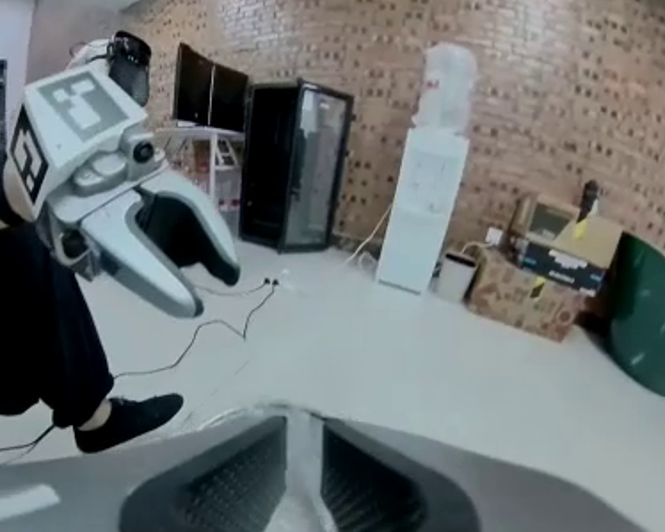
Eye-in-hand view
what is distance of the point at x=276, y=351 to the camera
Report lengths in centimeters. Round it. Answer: Roughly 86 cm.
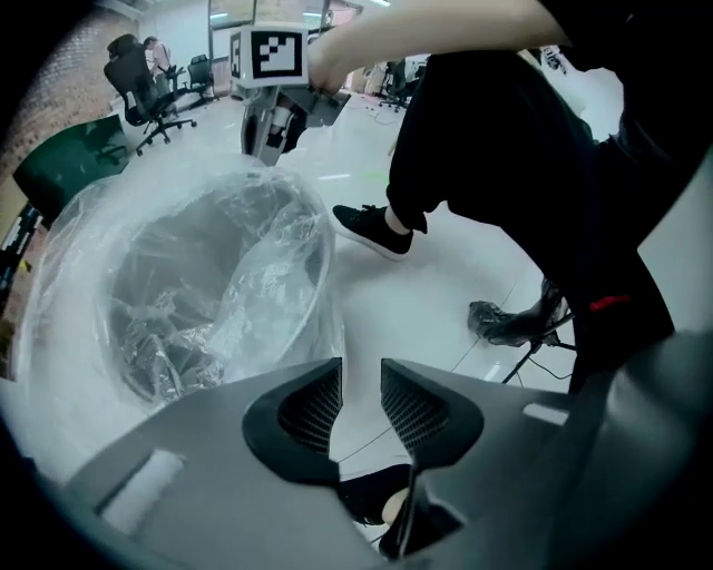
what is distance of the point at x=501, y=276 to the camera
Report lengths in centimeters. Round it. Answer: Roughly 63 cm.
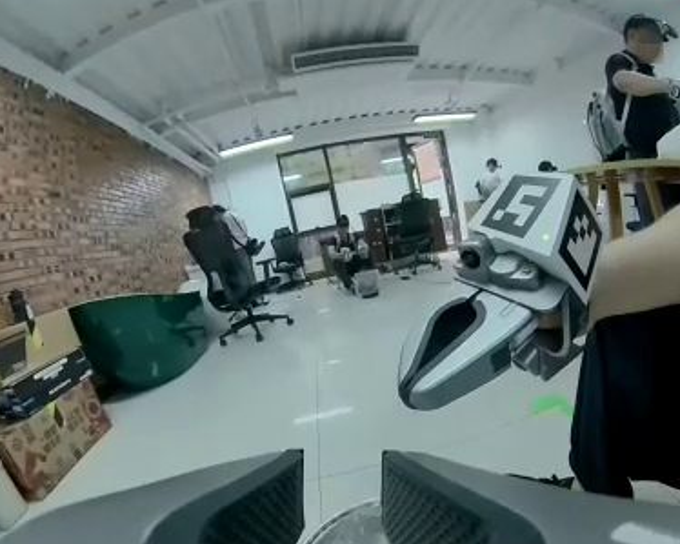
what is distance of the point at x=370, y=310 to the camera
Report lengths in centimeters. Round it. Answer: Roughly 238 cm.
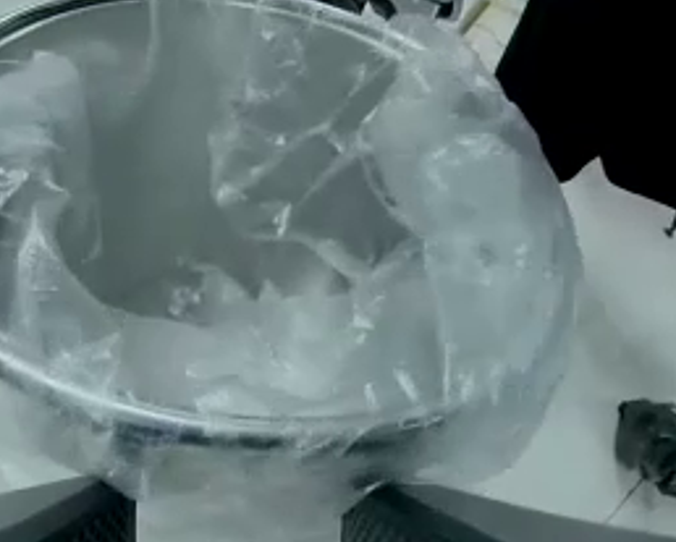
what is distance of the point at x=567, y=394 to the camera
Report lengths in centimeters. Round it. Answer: Roughly 52 cm.
